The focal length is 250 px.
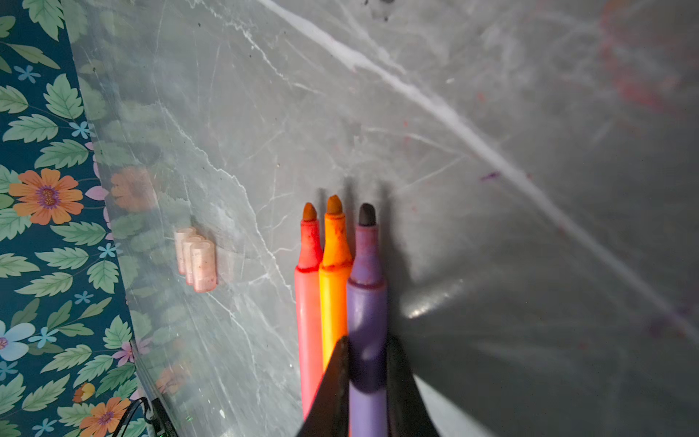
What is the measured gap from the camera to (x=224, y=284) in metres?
0.193

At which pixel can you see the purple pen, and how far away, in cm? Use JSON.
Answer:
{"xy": [366, 302], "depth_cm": 8.3}

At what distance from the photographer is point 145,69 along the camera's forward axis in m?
0.221

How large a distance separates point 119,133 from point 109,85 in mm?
56

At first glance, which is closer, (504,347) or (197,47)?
(504,347)

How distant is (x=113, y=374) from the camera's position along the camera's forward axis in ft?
1.996

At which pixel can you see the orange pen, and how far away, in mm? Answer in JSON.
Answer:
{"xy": [333, 295], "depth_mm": 94}

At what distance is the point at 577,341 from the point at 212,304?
248mm

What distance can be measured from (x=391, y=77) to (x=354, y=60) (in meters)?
0.017

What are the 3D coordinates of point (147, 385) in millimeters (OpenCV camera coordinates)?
(-488, 364, 544)

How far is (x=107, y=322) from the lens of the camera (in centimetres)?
58.9

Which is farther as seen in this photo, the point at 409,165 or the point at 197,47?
the point at 197,47

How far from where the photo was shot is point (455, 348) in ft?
0.268

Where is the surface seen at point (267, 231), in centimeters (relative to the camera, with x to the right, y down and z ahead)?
(-5.7, 1.1, 14.1)

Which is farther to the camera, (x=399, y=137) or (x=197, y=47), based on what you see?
(x=197, y=47)

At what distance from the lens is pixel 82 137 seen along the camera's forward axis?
520mm

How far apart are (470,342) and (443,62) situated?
8.0 centimetres

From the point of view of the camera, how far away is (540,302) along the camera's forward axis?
0.065 meters

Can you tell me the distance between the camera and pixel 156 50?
0.653 ft

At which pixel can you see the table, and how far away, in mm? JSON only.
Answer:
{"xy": [492, 170], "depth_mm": 67}
